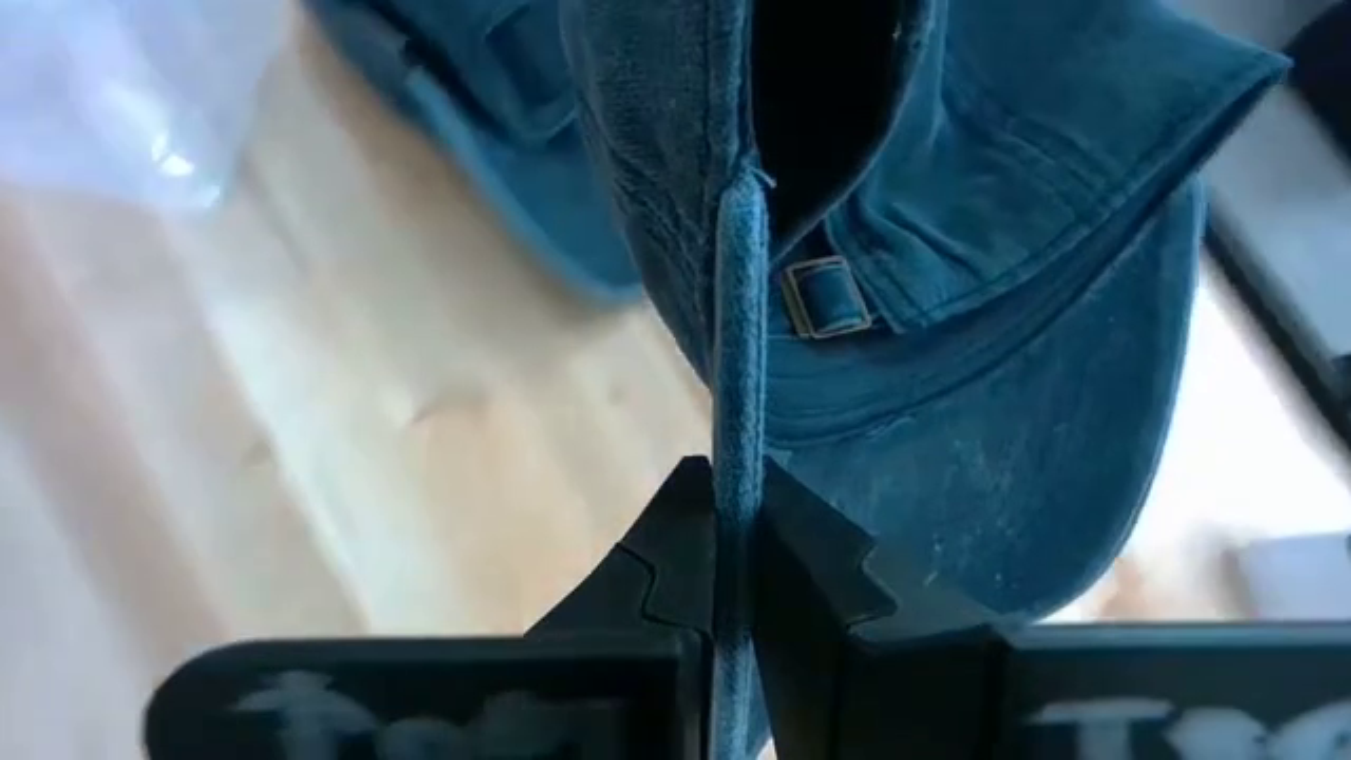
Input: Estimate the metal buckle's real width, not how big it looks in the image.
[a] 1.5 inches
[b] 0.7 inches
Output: [b]
